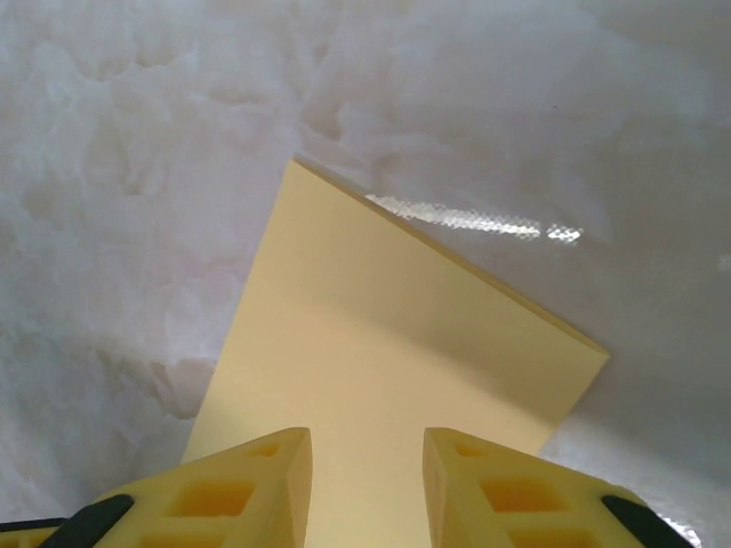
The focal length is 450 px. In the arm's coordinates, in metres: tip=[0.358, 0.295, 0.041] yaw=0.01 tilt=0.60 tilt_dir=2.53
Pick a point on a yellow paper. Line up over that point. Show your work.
Yellow paper: pixel (369, 339)
Where the gripper would land: (422, 400)
Error right in the image ≈ -0.016 m
Error up in the image ≈ 0.015 m
Image right, in the arm's axes = (cos(yaw), sin(yaw)) = (cos(0.01), sin(0.01)) = (1.000, 0.010)
Image up, in the arm's axes = (-sin(yaw), cos(yaw)) = (-0.010, 1.000)
Move = error right × image right + error up × image up = -0.016 × (1.000, 0.010) + 0.015 × (-0.010, 1.000) = (-0.016, 0.015) m
New position = tip + move = (0.358, 0.295) + (-0.016, 0.015) = (0.342, 0.310) m
Length of the move = √((-0.016)² + 0.015²) = 0.022 m
Lined up before the move (within 0.02 m)? 0.022 ≥ 0.02, so no
